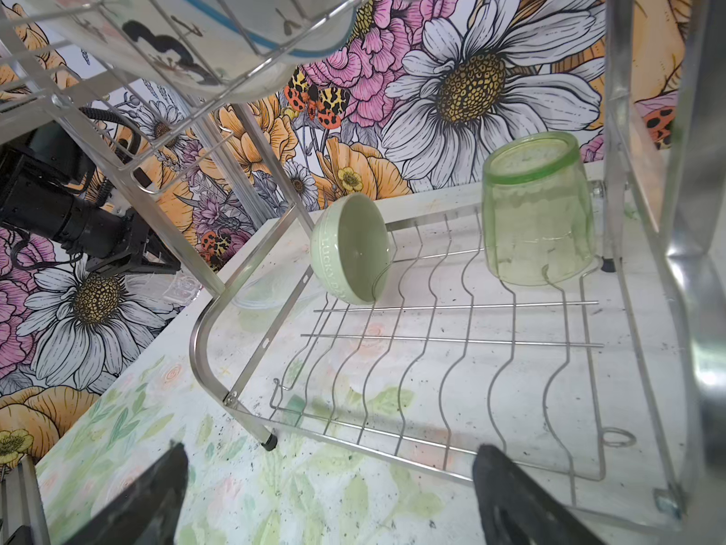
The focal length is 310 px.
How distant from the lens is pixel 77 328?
22.59 inches

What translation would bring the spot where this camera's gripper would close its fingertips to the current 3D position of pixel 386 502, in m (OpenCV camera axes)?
(0.030, 0.119, 0.152)

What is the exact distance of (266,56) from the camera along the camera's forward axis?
0.454ft

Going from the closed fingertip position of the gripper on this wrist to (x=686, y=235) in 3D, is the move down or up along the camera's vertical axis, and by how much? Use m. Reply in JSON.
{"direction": "up", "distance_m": 0.068}

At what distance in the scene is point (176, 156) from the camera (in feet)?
2.422

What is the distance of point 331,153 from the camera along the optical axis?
2.250ft

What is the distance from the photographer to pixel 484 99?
1.622 feet

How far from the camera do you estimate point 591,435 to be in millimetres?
229

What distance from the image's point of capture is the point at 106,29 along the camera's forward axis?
0.410 ft

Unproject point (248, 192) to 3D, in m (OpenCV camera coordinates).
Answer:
(-0.343, -0.217, 0.881)

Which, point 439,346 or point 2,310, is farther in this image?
point 2,310

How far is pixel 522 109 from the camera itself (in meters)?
0.483

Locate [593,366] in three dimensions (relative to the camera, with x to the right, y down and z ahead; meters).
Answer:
(0.183, 0.071, 0.262)

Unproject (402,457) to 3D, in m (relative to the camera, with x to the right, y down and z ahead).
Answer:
(0.033, 0.151, 0.263)

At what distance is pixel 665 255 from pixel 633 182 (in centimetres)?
6.1

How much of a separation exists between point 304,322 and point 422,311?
0.180 metres

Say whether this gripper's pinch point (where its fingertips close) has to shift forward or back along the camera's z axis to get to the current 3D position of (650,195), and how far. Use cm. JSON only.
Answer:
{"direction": "forward", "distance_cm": 7.1}

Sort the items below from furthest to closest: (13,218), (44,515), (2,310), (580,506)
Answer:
(2,310) → (44,515) → (13,218) → (580,506)

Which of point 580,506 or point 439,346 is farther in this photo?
point 439,346

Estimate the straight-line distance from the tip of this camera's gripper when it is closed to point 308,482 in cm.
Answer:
23.2

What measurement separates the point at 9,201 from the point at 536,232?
485mm

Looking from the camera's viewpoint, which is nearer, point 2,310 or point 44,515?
point 44,515

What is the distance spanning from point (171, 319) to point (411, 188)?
650 mm

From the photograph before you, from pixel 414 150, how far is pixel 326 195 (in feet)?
0.861

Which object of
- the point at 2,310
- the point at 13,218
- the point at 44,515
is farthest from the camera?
the point at 2,310

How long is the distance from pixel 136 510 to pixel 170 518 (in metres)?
0.018

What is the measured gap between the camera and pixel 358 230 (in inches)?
14.40
